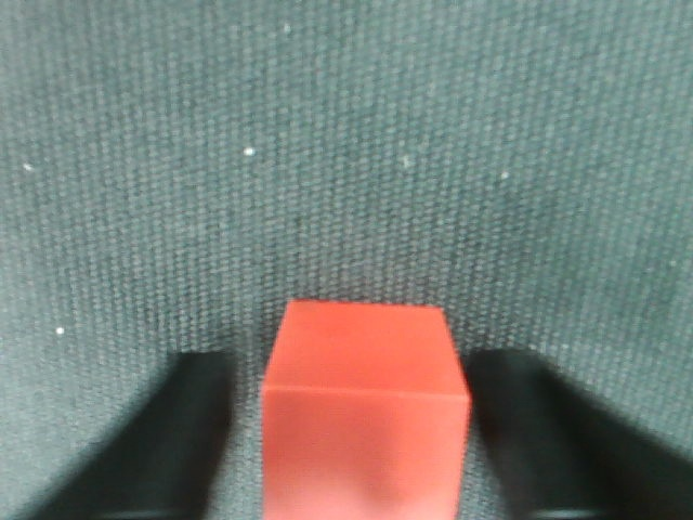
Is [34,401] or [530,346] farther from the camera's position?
[34,401]

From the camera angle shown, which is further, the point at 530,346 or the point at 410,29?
the point at 530,346

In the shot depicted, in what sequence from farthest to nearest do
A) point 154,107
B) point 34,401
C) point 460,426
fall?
point 34,401
point 154,107
point 460,426

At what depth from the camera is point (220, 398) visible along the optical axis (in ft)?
0.329

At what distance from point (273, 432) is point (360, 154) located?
0.183ft

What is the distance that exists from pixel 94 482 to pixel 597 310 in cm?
9.9

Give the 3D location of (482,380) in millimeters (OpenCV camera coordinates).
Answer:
(27, 27, 105)

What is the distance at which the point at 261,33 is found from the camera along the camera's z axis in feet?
0.341

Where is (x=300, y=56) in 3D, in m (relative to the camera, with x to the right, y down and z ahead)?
(-0.008, -0.036, 0.105)

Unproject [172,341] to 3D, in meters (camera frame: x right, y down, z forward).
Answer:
(-0.041, 0.024, 0.132)

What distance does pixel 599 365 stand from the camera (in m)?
0.121

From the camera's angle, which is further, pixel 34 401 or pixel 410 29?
pixel 34 401

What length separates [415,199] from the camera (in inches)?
4.42

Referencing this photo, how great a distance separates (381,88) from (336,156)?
0.016 m

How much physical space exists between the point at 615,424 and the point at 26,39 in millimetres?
129

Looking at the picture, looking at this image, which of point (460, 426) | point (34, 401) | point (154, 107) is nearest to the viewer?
point (460, 426)

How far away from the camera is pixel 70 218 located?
0.403ft

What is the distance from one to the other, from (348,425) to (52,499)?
1.72 inches

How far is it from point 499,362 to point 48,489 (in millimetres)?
115

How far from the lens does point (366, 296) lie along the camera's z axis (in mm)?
121

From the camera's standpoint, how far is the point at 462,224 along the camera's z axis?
4.45 inches

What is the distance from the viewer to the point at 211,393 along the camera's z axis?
0.097 meters

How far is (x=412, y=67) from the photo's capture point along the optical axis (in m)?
0.103
